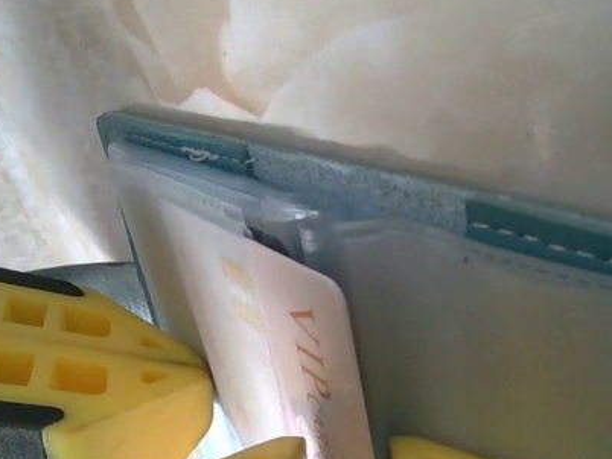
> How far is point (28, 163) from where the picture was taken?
217 millimeters
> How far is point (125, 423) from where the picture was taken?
109 millimeters
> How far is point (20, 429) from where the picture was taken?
97 millimeters
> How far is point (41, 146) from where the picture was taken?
195 millimeters
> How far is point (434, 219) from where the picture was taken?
72 millimeters
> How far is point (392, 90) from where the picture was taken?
72 millimeters
